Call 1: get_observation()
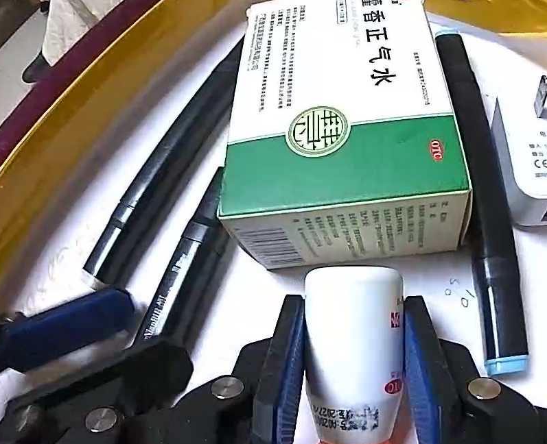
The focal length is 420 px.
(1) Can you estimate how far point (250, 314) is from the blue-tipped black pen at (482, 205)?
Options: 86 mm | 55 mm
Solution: 86 mm
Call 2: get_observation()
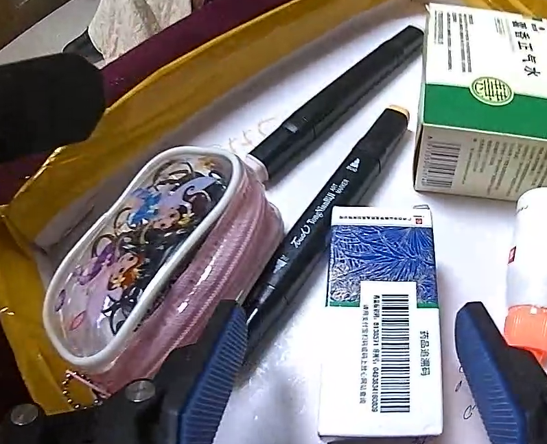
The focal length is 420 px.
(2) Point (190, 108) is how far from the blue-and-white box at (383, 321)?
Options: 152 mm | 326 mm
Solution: 152 mm
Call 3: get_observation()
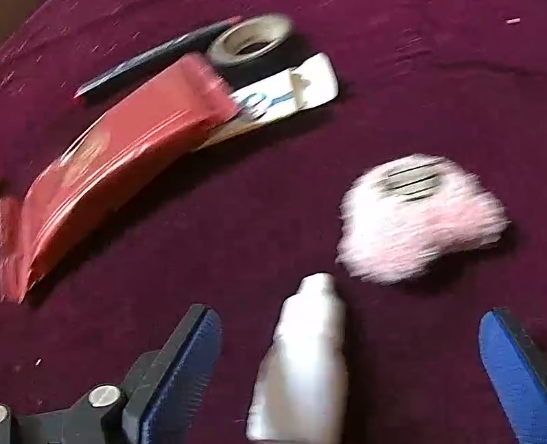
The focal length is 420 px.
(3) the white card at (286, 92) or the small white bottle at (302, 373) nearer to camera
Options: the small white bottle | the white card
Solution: the small white bottle
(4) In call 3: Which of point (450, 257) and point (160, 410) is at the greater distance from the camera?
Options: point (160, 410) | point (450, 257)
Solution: point (450, 257)
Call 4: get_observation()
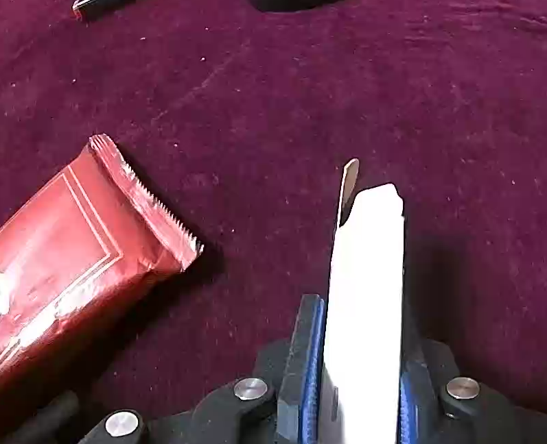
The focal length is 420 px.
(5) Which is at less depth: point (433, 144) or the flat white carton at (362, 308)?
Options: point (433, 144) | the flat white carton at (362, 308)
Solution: the flat white carton at (362, 308)
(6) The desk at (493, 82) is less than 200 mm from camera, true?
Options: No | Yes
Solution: Yes
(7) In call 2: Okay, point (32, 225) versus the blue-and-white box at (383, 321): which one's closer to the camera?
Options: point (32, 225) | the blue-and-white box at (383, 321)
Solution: the blue-and-white box at (383, 321)
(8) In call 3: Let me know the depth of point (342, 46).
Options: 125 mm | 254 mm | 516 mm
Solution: 254 mm
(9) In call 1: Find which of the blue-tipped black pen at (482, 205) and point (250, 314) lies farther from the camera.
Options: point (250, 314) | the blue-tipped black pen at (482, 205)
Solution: point (250, 314)
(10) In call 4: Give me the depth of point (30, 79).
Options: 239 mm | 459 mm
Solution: 239 mm
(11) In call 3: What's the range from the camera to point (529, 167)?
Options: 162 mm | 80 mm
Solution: 162 mm
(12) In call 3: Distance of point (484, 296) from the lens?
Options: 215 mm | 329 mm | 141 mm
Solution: 141 mm
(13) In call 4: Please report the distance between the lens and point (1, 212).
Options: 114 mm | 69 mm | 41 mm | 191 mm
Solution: 191 mm
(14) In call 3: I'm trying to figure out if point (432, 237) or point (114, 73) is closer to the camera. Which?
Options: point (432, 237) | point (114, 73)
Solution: point (432, 237)
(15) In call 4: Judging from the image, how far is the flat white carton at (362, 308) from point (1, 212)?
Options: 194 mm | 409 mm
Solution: 194 mm
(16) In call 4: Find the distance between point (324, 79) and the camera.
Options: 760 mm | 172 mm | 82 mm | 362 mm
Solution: 172 mm
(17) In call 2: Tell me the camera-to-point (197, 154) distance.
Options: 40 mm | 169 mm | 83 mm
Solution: 169 mm
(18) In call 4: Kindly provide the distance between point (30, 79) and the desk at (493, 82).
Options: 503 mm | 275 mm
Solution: 275 mm
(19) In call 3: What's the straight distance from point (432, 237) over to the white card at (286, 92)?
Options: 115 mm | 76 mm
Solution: 115 mm
